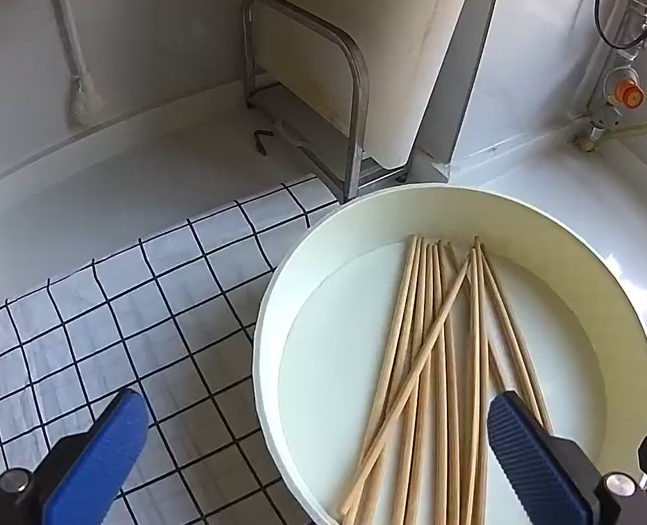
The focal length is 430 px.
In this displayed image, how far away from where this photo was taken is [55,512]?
0.056 m

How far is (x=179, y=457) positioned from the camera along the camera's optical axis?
266mm

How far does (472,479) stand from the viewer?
0.774 ft

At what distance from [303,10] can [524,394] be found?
363 mm

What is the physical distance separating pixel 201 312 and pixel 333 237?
125 millimetres

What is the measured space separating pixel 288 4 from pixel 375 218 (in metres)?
0.217

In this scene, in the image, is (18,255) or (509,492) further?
(18,255)

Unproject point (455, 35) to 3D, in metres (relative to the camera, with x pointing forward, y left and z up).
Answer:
(0.310, -0.111, 0.192)

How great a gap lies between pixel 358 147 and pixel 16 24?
1.186ft

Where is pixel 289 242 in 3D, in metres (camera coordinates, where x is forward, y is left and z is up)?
(0.376, 0.030, 0.018)

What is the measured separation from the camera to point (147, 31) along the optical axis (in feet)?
1.242

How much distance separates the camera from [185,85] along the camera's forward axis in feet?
1.493

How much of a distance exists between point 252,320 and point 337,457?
0.435 feet

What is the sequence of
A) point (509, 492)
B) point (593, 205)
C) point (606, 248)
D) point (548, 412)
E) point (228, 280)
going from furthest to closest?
point (593, 205), point (606, 248), point (228, 280), point (548, 412), point (509, 492)

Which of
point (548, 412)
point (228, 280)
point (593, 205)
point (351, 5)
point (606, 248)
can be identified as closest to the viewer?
point (548, 412)

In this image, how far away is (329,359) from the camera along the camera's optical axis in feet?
0.961

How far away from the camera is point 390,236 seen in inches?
13.73

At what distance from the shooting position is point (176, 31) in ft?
1.307

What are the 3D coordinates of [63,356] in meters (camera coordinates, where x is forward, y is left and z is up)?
(0.301, 0.217, -0.077)

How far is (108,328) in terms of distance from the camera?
1.048ft

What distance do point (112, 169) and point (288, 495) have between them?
1.289ft

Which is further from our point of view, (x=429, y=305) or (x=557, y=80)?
(x=557, y=80)

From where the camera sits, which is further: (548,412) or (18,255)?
(18,255)
